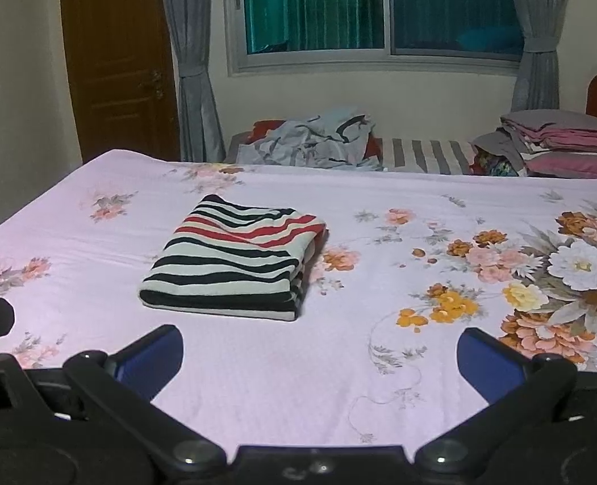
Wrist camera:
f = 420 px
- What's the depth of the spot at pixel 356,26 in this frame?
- 2.085 m
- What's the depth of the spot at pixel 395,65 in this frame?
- 2.092 m
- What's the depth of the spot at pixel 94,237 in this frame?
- 0.747 m
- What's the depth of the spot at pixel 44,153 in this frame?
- 2.481 m
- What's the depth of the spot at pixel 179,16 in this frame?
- 2.000 m
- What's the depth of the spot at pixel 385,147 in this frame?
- 2.079 m
